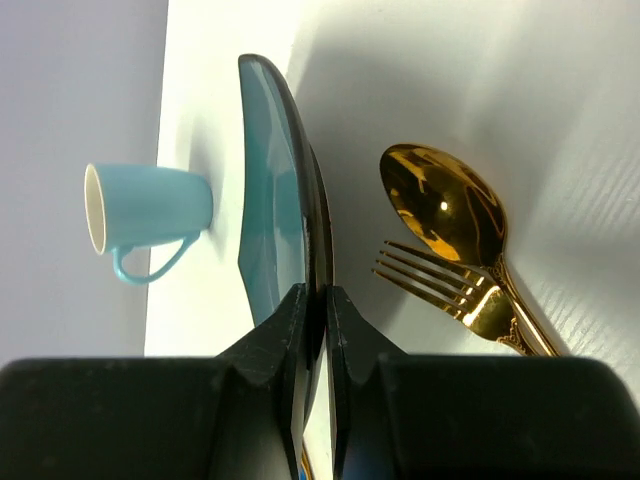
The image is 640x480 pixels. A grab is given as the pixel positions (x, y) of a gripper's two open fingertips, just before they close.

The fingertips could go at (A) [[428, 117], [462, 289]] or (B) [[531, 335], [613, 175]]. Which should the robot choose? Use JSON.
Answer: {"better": "A", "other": "misses"}

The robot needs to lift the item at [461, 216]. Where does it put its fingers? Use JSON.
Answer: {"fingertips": [[430, 290], [482, 105]]}

